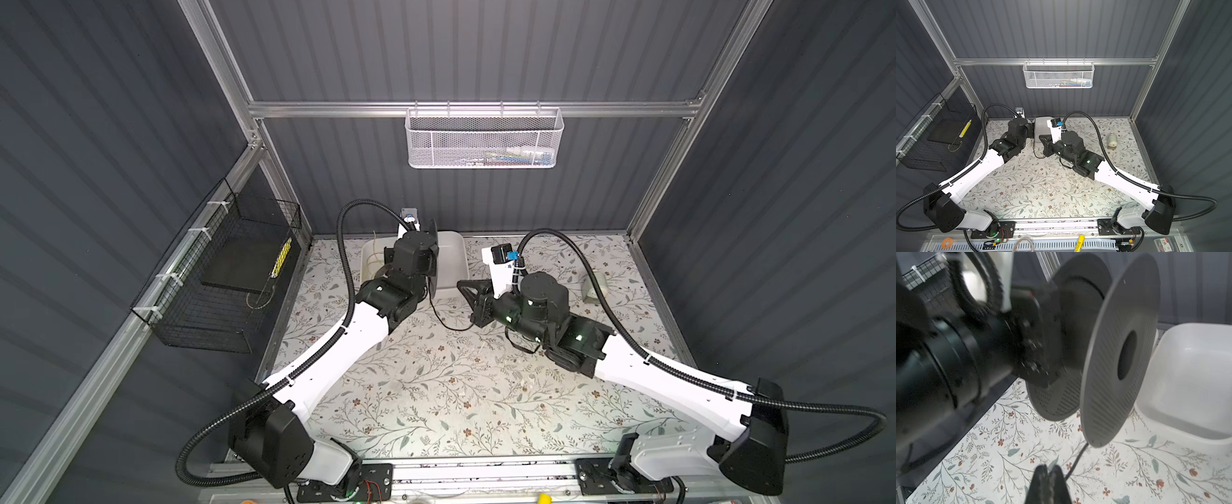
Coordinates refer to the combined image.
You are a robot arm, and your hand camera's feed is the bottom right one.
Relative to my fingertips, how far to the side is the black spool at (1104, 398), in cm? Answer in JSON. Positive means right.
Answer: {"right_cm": 5.6}
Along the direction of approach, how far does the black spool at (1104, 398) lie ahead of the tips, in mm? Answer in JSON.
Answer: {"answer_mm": 114}
